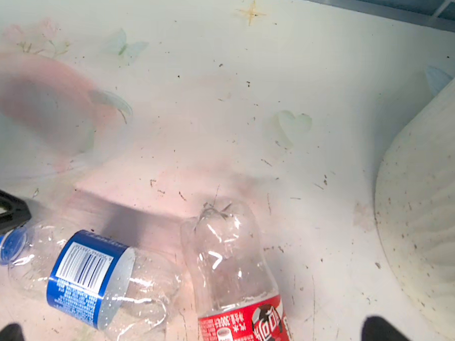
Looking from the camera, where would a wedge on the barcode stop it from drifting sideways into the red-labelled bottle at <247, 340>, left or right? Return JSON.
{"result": "right"}
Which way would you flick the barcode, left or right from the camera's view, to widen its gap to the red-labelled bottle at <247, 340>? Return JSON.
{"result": "left"}
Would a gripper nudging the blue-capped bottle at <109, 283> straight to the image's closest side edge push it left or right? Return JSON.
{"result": "left"}
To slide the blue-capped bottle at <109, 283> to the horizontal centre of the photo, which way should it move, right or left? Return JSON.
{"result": "right"}
